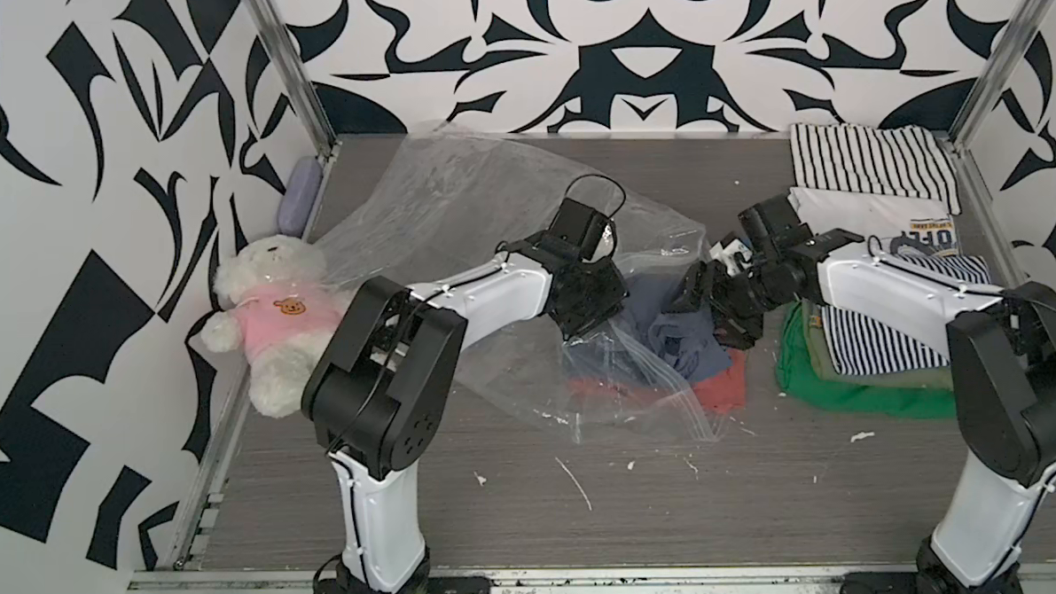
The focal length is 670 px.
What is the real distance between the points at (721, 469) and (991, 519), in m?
0.345
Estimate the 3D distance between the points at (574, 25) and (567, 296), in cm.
52.3
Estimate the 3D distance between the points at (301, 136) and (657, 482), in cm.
86.4
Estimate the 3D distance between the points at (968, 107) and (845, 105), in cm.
21.9
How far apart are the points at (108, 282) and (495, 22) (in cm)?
63.2
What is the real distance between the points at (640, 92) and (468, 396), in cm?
59.9
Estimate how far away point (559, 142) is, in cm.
125.1
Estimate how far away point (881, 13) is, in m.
1.085
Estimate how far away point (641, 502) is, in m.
0.836
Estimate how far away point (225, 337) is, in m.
0.852
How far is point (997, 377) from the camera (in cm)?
49.3
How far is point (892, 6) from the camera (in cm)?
107.5
